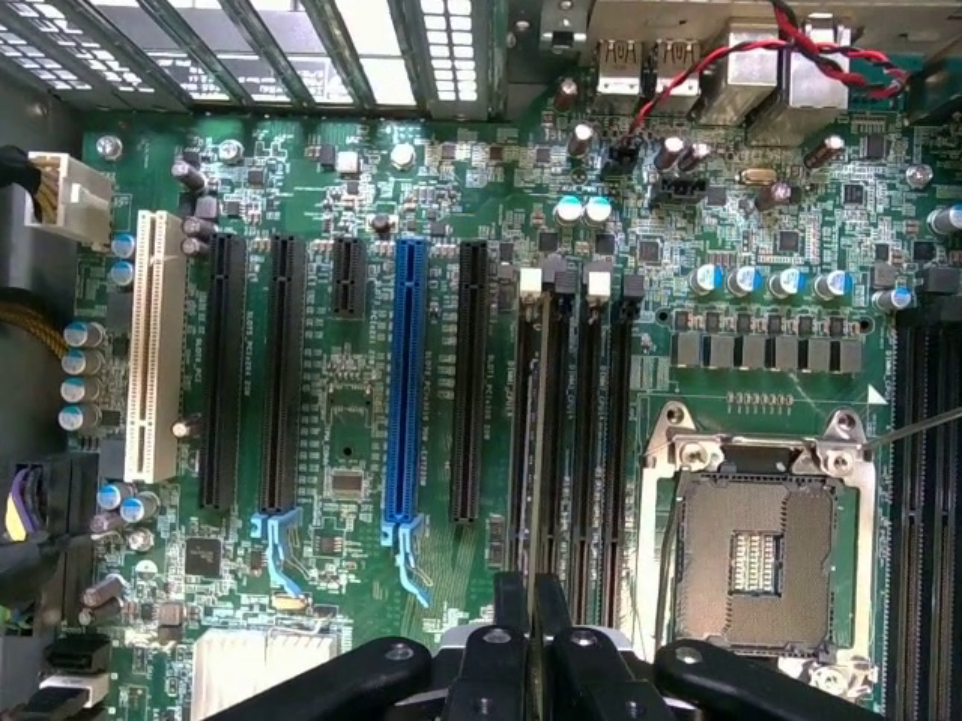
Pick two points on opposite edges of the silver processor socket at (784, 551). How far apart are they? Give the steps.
Real size ≈ 7.8 cm
Edges: (640, 545), (875, 555)
Size in pixels = √((875 - 640)² + (555 - 545)²) = 235 px
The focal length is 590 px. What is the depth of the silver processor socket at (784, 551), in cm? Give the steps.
Distance = focal length × real size / size in pixels = 590 × 7.8 / 235 = 19.6 cm
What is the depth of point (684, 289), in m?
0.196
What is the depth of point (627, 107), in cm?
19.2
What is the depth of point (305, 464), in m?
0.199
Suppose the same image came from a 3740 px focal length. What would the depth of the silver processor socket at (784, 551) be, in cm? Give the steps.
Distance = focal length × real size / size in pixels = 3740 × 7.8 / 235 = 124.1 cm
